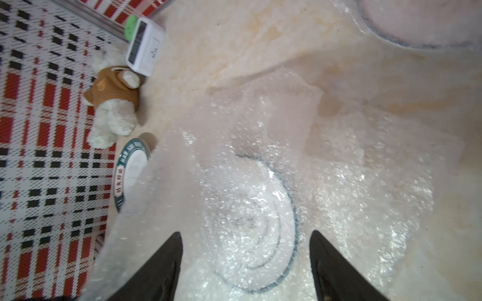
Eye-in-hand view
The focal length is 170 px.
[request] How far are the tips of the gripper jaws from the bubble wrap at pixel [246, 220]?
(1) 17.6 cm (2) 35.1 cm (3) 8.9 cm
[reply] 1
